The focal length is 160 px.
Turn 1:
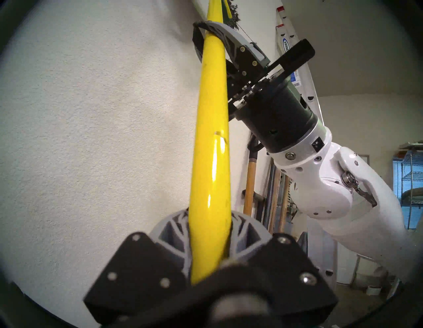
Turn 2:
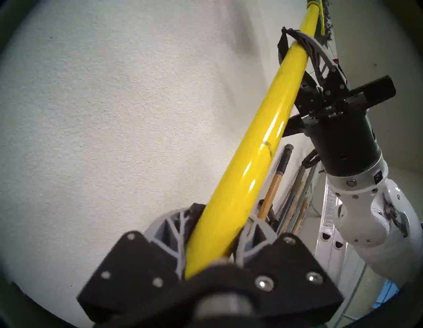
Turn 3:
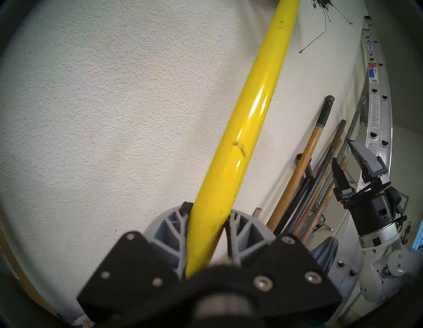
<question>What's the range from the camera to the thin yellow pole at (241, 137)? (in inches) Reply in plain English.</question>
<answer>The distance between the lens and the thin yellow pole at (241, 137) is 4.4 inches.</answer>
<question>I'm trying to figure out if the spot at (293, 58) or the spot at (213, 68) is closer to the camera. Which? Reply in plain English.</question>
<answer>Depth-wise, of the spot at (293, 58) and the spot at (213, 68), the nearer is the spot at (213, 68).</answer>
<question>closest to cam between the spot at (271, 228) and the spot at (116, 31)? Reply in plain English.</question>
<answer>Depth-wise, of the spot at (271, 228) and the spot at (116, 31), the nearer is the spot at (116, 31).</answer>
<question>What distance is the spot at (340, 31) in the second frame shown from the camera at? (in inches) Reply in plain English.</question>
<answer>The distance from the camera to the spot at (340, 31) in the second frame shown comes out to 53.0 inches.</answer>
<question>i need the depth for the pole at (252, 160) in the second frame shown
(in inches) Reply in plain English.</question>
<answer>The pole at (252, 160) in the second frame shown sits 4.0 inches from the camera.</answer>
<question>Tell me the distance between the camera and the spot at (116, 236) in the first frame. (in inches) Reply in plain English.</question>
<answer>From the lens, the spot at (116, 236) in the first frame is about 12.0 inches away.</answer>
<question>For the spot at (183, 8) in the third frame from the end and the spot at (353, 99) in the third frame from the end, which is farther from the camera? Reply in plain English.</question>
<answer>Comparing how far the spot at (183, 8) in the third frame from the end and the spot at (353, 99) in the third frame from the end are from the camera, the farther is the spot at (353, 99) in the third frame from the end.</answer>
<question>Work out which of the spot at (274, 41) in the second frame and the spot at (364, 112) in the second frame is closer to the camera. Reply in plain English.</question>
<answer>Of the two, the spot at (274, 41) in the second frame and the spot at (364, 112) in the second frame, the one nearest the camera is the spot at (364, 112) in the second frame.</answer>
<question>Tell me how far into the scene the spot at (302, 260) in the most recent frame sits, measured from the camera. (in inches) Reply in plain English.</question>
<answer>The spot at (302, 260) in the most recent frame appears at a camera distance of 2.5 inches.</answer>
